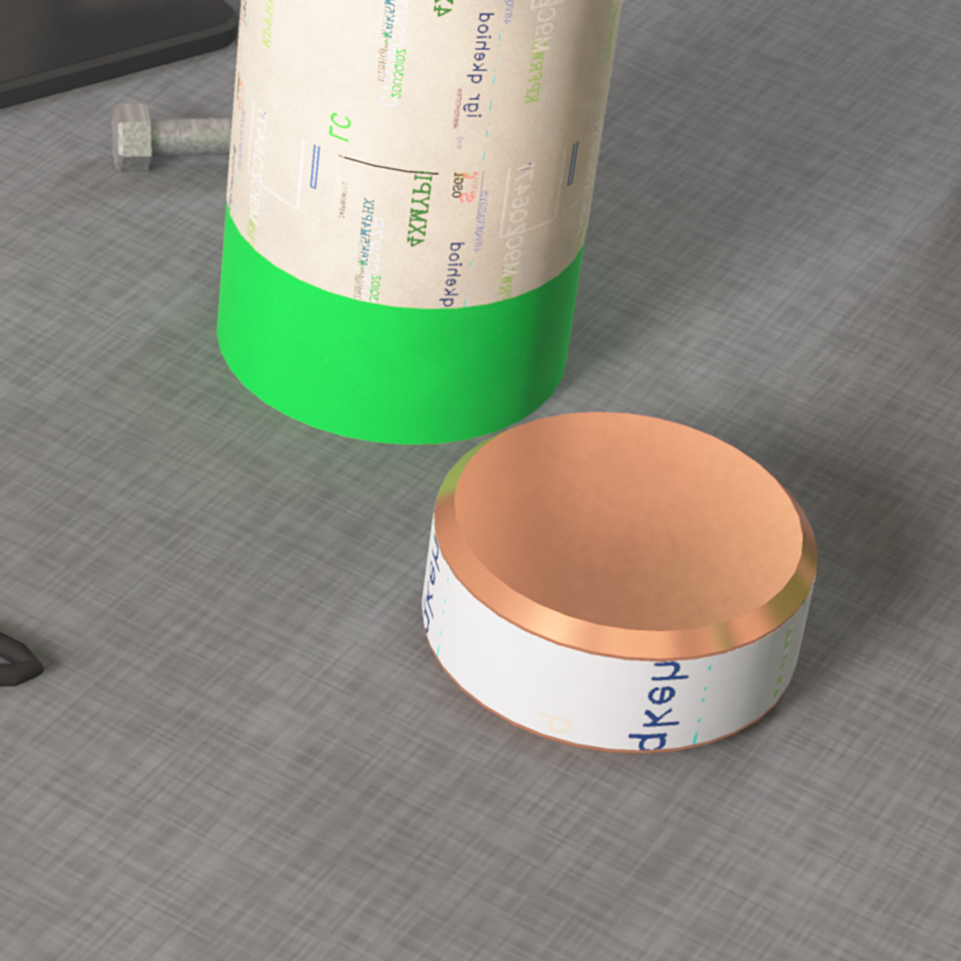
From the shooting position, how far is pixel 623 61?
37.50 inches

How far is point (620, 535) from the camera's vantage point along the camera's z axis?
0.720m

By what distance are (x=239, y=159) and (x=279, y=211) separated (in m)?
0.019

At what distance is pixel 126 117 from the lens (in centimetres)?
86.9

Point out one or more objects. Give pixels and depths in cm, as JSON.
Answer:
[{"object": "can", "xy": [618, 582], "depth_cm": 70.7}]

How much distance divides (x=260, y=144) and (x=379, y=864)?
0.181 metres

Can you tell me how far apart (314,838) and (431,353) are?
0.468 ft

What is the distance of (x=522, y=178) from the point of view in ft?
2.487

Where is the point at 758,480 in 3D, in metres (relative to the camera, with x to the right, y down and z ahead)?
(0.062, 0.000, 0.742)

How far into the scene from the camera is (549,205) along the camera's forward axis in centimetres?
77.0

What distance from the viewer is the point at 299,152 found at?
0.757 m

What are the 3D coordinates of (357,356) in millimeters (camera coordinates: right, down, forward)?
(-29, -29, 781)

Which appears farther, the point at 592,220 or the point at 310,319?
the point at 592,220

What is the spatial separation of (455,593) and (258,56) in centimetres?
13.7

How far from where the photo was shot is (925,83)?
96.2cm

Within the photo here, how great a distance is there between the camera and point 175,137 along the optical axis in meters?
0.874

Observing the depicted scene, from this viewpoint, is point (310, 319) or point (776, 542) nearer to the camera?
point (776, 542)

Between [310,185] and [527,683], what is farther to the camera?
[310,185]
